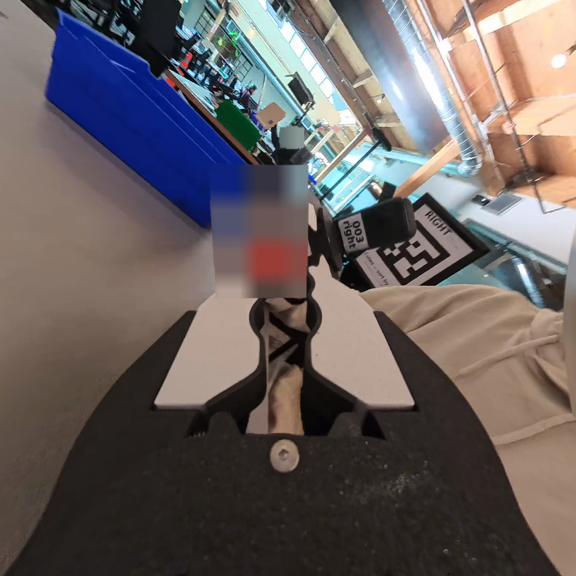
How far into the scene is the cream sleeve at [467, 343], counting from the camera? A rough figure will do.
14 inches
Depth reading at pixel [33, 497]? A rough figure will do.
5 inches
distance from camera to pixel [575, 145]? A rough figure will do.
114 inches
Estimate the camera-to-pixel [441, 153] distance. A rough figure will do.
144 inches
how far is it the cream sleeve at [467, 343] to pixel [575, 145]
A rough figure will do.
175 inches
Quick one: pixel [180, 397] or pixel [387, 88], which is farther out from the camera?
pixel [387, 88]
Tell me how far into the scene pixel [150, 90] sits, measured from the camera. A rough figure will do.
19 inches
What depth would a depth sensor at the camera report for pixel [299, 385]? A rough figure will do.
18 inches
